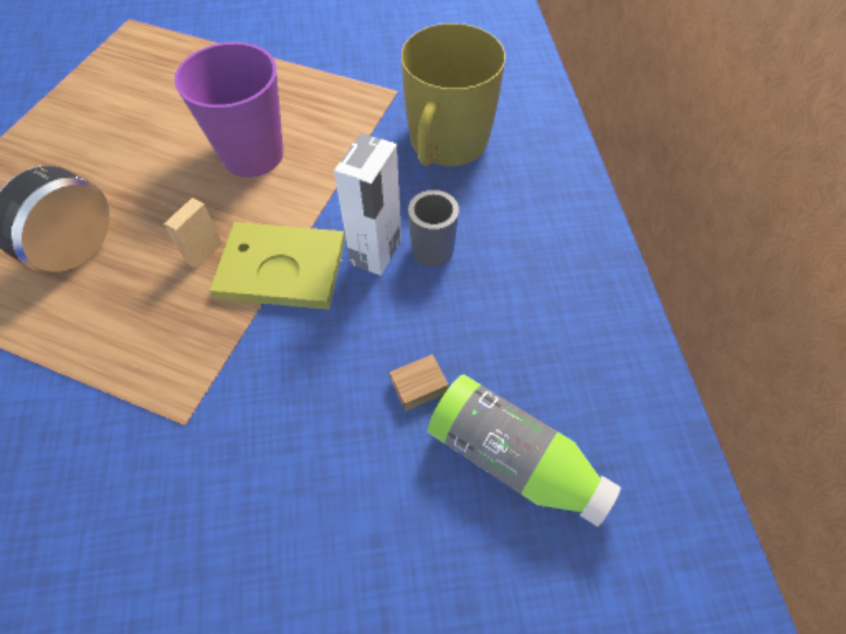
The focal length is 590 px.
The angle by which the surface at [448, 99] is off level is 89 deg.
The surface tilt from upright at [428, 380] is 89 deg.
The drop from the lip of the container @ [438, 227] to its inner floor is 0.047 m.
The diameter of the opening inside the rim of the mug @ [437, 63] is 0.090 m.
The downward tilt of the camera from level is 59 deg.
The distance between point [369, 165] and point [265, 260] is 0.141 m.
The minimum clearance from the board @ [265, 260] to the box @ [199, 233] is 0.009 m.
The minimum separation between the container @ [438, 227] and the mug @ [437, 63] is 0.049 m.
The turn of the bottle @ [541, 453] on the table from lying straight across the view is 35 deg.
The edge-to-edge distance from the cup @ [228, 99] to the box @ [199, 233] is 0.069 m.
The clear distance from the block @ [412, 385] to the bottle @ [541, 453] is 0.009 m.
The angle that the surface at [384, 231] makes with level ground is 89 deg.
